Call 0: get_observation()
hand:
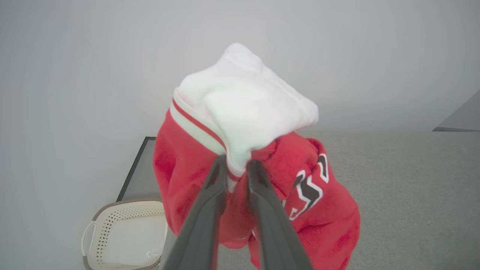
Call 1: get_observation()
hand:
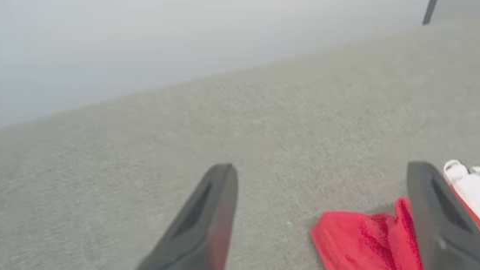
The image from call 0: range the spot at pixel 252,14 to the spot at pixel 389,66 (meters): 0.400
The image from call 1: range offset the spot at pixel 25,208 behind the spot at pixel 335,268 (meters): 0.064
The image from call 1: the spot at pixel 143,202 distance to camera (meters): 0.356
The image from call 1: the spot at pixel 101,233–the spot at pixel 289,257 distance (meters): 0.139
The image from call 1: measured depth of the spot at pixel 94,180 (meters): 0.373
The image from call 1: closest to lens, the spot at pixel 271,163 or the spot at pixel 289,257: spot at pixel 289,257
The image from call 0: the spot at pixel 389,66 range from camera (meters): 0.491
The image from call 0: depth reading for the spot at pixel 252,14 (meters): 0.437
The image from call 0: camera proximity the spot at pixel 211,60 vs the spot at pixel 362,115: spot at pixel 211,60
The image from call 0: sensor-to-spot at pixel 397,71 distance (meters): 0.499
